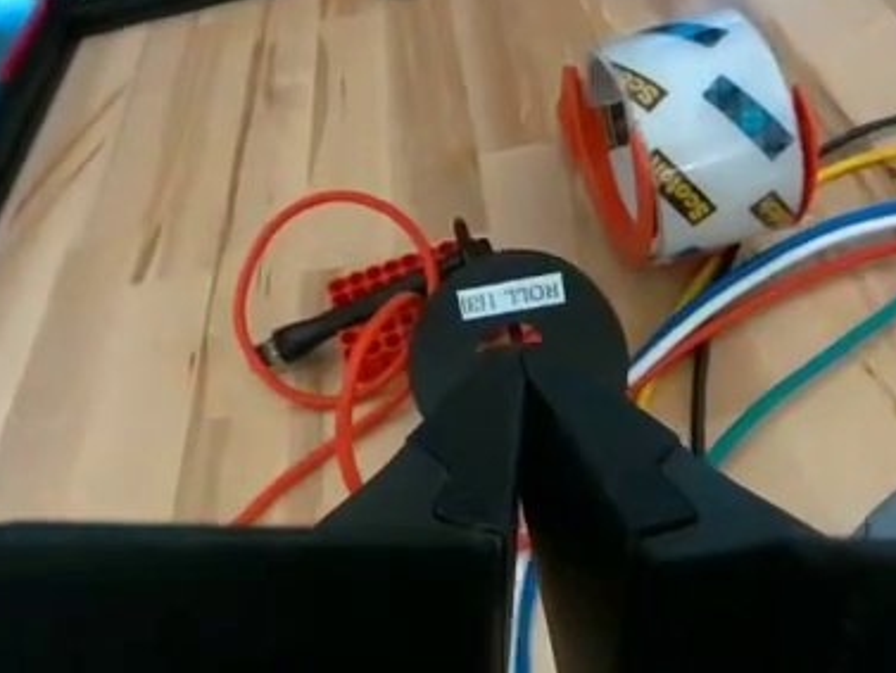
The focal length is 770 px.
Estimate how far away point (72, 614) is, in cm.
3.5
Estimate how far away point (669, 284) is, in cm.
30.2
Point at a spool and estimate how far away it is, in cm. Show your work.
Position in the image: (683, 115)
Opposite edges: (654, 26), (724, 243)
Apparent size = √((724 - 654)² + (243 - 26)²) = 228 px
Physical size ≈ 7.7 cm
Depth = focal length × physical size / apparent size = 770 × 7.7 / 228 = 26.0 cm
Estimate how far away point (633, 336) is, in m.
0.290
